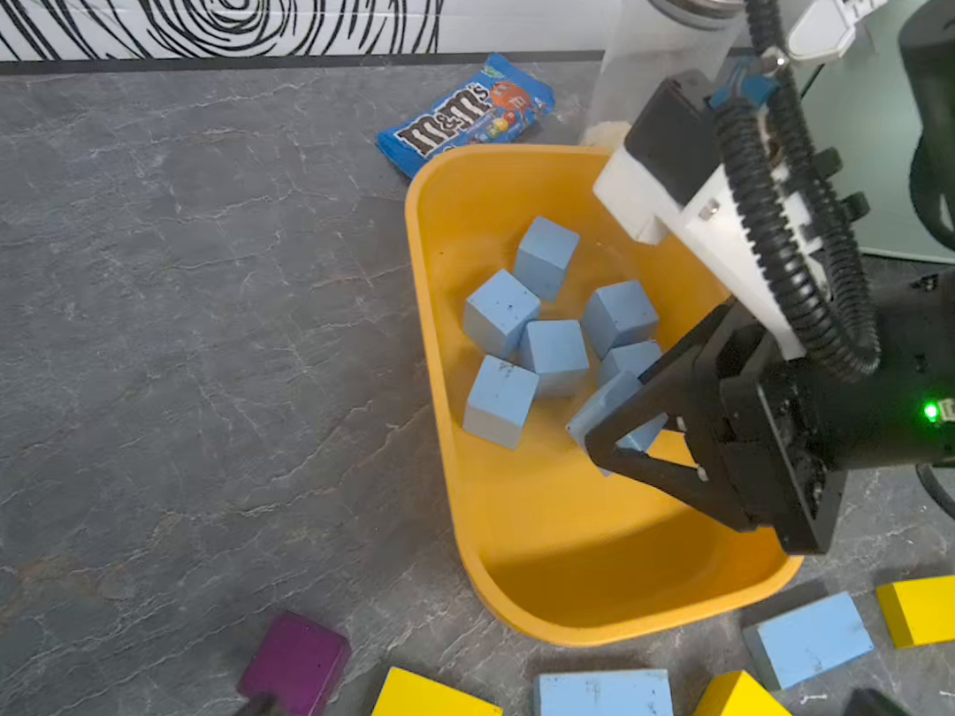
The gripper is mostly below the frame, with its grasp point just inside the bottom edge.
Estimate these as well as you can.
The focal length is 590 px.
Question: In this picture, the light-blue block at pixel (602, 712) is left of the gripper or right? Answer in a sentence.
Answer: From the hand's current position, the light-blue block at pixel (602, 712) is to the right.

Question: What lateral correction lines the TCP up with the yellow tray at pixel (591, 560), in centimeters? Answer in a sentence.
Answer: The off-center distance of the yellow tray at pixel (591, 560) from the gripper centerline is 1.3 cm right.

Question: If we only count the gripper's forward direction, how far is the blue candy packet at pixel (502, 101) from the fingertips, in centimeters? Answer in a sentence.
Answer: Measured along the approach axis, the fingertips are short of the blue candy packet at pixel (502, 101) by 40.1 cm.

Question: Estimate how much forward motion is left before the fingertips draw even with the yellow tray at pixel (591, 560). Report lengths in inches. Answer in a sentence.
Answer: Looking down the gripper's axis, the fingertips are behind the yellow tray at pixel (591, 560) by 6.4 in.

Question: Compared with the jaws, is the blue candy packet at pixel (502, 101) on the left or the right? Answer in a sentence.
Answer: For alignment with the blue candy packet at pixel (502, 101), the direction of travel is left.

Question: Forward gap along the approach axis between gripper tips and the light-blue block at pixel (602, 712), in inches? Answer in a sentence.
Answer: Moving straight along its axis, the tool tip reaches the level of the light-blue block at pixel (602, 712) after 4.1 in.

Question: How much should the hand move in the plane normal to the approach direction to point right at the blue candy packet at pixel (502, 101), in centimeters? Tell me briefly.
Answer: You'd move 4.5 cm left and 5.6 cm up.

